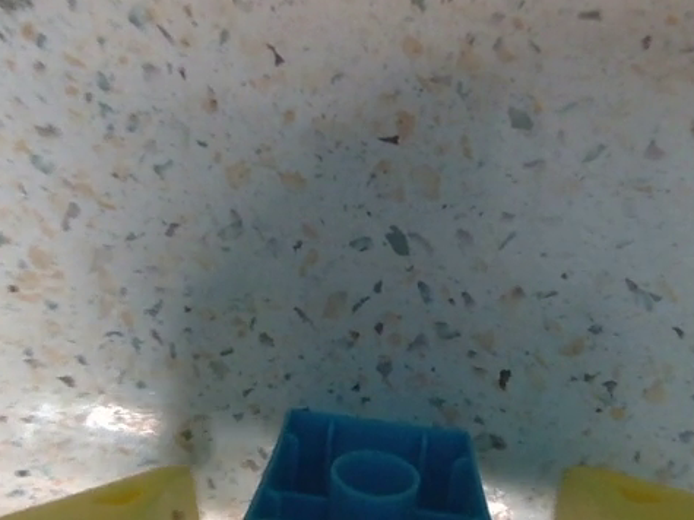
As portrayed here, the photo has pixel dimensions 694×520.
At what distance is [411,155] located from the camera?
90mm

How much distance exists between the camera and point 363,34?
0.088 metres

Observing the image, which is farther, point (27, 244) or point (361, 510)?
point (27, 244)

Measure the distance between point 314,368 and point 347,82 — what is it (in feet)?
0.154

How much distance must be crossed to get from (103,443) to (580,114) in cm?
9.9

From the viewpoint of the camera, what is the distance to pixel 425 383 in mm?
97

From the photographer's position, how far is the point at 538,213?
3.54 inches

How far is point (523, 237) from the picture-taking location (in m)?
0.091

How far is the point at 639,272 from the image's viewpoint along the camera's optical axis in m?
0.090

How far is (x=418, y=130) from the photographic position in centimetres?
8.9

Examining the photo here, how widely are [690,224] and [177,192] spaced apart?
0.270 ft

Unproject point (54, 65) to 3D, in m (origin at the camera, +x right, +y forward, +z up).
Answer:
(-0.046, 0.092, 0.031)

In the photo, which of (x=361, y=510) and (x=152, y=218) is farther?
(x=152, y=218)

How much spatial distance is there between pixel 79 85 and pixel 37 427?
0.200 ft

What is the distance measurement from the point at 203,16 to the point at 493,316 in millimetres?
65

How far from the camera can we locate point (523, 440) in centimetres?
9.7

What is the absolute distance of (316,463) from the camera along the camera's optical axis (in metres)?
0.089

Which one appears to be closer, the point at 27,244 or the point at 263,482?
the point at 263,482

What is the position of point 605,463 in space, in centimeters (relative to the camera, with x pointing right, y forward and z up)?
(4.5, 9.6, -3.6)

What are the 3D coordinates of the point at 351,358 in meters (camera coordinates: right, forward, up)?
(0.001, 0.097, -0.017)

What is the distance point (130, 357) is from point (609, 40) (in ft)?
0.305
